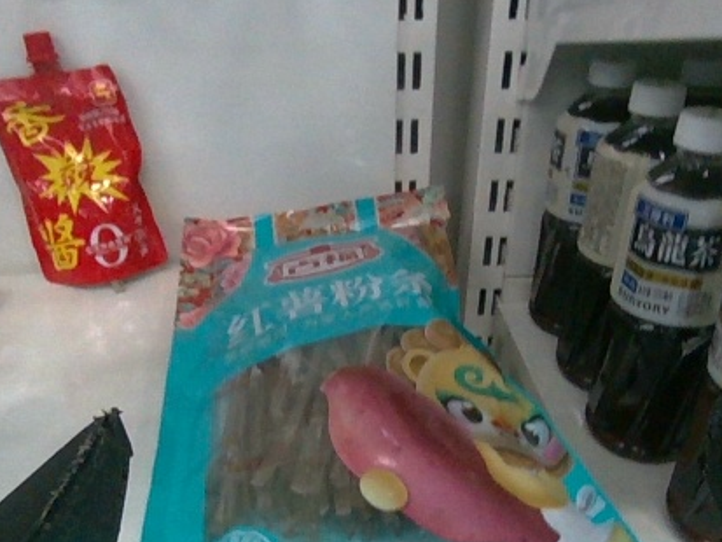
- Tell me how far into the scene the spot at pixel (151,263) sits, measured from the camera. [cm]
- roughly 52.5 centimeters
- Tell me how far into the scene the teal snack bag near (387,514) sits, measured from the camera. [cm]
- roughly 27.4 centimeters
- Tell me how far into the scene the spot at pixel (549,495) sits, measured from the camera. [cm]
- roughly 29.2 centimeters
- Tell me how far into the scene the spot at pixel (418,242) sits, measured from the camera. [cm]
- roughly 47.9 centimeters
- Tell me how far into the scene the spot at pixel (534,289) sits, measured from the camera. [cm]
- roughly 56.6 centimeters
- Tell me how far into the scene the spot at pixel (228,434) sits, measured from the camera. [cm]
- roughly 33.7 centimeters
